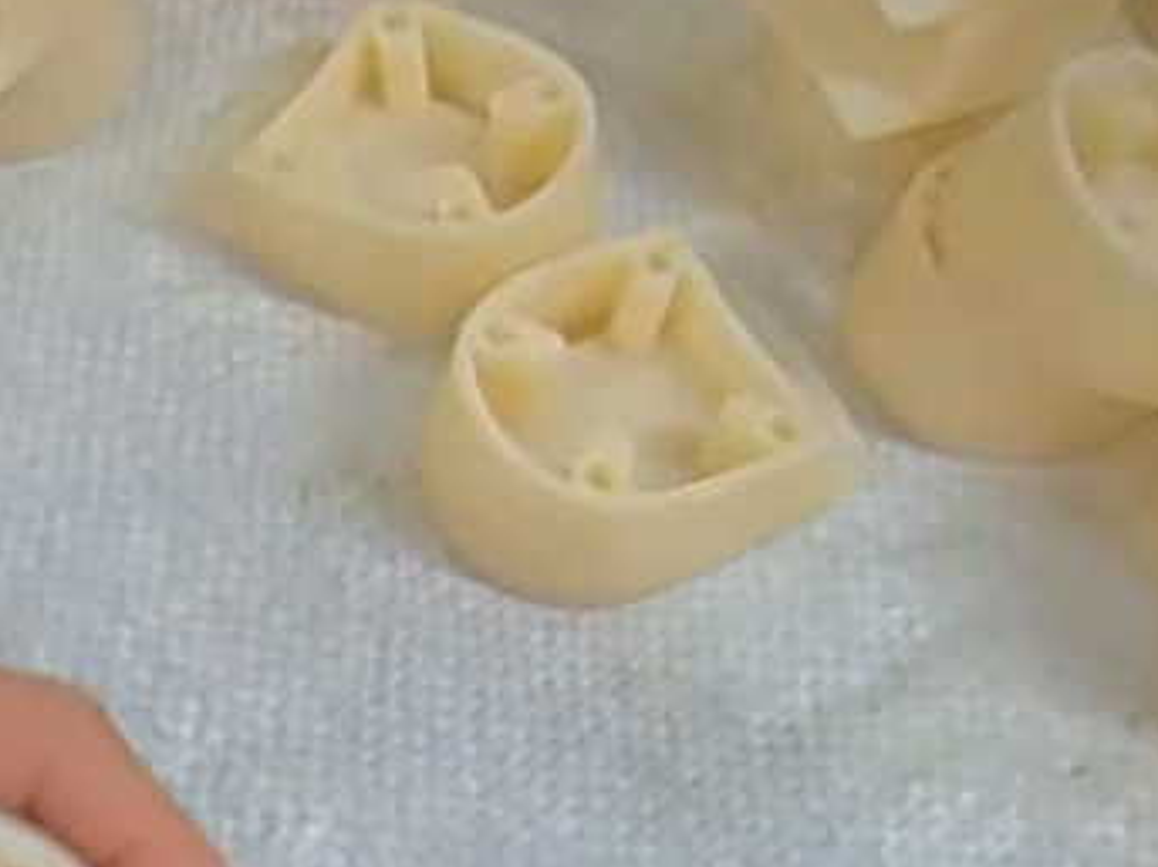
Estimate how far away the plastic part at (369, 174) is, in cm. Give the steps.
Edge pixels: (261, 276), (569, 63)
True size ≈ 5.9 cm
Size in pixels = sqrt((569 - 261)^2 + (276 - 63)^2) = 374 px
Focal length ≈ 2020 px
Depth = focal length * true size / size in pixels = 2020 * 5.9 / 374 = 31.9 cm
